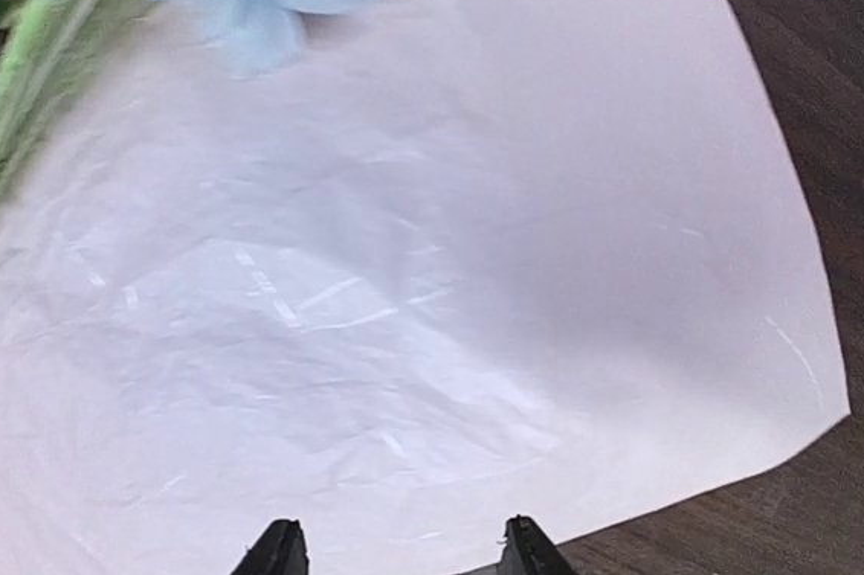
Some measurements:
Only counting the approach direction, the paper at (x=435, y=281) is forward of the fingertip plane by 0.064 m.
